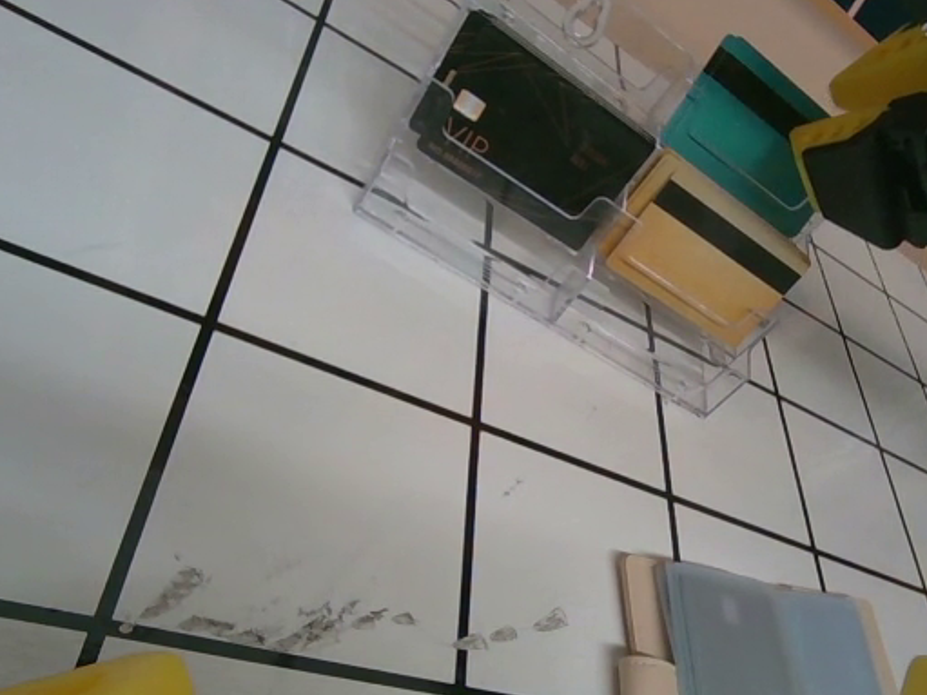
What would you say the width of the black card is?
2.2 in
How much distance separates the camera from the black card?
12.1 in
